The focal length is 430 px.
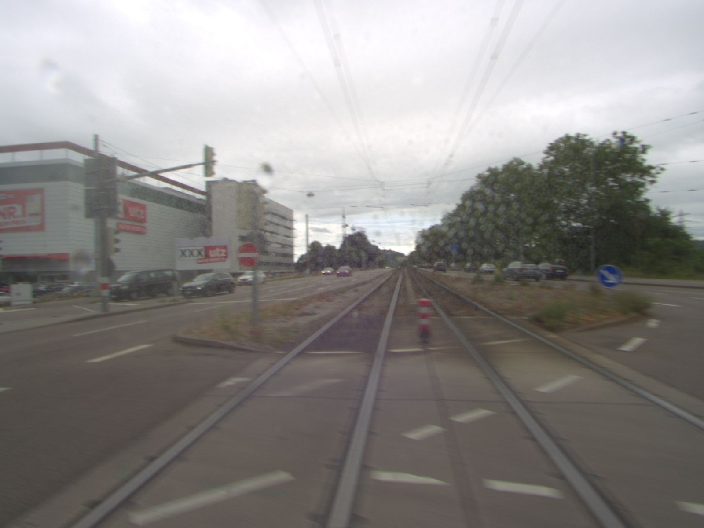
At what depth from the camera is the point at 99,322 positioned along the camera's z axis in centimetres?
1380

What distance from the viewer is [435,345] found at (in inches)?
312

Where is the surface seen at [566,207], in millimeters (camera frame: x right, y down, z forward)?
(22391, -5608, 45766)

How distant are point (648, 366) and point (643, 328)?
3.86 meters

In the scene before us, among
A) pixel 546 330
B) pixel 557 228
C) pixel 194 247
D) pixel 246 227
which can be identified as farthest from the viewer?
pixel 194 247

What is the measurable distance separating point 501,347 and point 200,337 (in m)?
5.75

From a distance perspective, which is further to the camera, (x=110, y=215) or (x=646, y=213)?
(x=646, y=213)

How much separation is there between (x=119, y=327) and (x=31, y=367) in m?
5.04

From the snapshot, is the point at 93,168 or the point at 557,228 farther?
the point at 557,228

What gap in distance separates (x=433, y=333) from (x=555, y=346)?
240 centimetres

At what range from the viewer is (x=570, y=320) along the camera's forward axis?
9.73m

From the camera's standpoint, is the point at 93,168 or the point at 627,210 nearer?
the point at 93,168

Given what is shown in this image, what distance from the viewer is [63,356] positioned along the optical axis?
25.6 ft

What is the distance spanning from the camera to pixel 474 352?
7.32 metres

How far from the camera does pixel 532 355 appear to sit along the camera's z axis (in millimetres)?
6909

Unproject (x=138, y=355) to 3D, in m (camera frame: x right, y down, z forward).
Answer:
(-3.79, 1.56, 7.53)

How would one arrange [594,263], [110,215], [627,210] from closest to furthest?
[110,215], [627,210], [594,263]

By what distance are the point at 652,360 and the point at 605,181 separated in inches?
1663

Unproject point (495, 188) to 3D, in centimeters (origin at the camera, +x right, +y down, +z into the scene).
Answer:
(2356, -1203, 7217)

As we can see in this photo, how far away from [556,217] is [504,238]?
103 ft

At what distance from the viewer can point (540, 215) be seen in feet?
163

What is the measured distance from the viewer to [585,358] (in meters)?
6.72

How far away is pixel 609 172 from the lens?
147 ft
